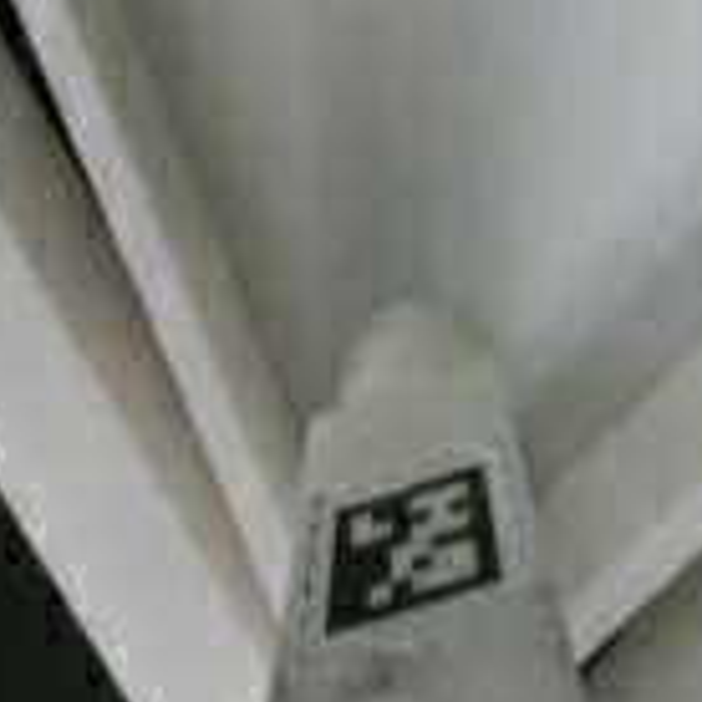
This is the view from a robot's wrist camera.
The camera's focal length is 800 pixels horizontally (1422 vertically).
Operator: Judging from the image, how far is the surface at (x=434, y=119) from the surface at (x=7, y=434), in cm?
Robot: The distance is about 7.9cm.
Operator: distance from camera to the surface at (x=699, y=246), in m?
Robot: Roughly 0.149m.
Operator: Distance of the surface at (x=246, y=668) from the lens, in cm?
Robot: Looks like 13.7cm.
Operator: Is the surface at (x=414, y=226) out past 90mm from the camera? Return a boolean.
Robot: True
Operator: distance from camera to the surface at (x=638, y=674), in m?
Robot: Depth: 0.141m.
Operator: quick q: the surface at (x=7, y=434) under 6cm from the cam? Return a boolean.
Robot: False
